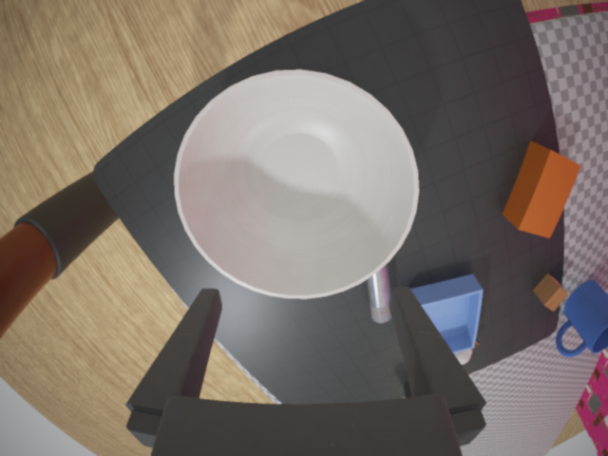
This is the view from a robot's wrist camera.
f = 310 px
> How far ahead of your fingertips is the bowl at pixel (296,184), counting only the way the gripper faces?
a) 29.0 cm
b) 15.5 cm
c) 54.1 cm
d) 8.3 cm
b
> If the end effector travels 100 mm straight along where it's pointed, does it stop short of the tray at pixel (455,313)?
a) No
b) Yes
b
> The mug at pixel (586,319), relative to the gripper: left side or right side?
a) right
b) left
a
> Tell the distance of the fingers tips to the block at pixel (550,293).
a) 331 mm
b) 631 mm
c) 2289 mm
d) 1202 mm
a
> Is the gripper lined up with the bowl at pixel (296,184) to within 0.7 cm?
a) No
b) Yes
a
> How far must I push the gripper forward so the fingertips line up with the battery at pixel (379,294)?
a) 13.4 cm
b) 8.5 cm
a
